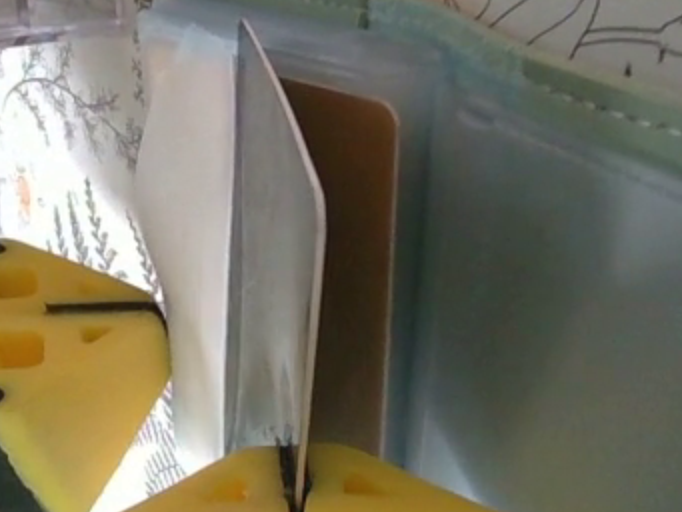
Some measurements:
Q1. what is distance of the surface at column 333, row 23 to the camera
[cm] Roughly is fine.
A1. 12 cm

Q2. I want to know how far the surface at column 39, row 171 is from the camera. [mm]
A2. 270 mm

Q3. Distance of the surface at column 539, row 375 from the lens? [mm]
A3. 100 mm

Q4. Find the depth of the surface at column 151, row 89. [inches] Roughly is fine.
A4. 7 in

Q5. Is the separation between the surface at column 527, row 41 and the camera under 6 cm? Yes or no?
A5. no

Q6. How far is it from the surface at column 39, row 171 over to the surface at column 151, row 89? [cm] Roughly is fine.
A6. 11 cm

